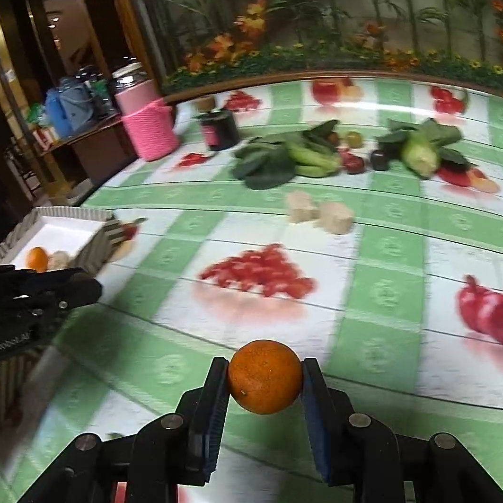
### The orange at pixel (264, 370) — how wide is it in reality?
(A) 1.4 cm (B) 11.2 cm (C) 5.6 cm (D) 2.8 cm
D

